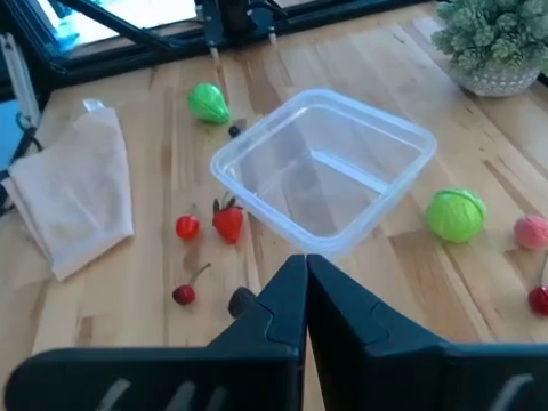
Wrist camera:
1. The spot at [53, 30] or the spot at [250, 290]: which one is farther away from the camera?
the spot at [53, 30]
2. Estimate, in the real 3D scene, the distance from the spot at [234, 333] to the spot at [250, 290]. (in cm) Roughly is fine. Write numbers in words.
twenty-eight centimetres
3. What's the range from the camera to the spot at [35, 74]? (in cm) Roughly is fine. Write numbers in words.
sixty-five centimetres
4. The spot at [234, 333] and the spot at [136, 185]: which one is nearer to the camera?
the spot at [234, 333]
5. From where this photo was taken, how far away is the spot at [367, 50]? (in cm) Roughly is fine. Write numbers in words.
sixty centimetres
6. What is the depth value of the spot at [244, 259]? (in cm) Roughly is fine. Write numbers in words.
thirty-seven centimetres
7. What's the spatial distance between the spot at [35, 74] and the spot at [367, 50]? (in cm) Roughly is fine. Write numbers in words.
fifty-seven centimetres
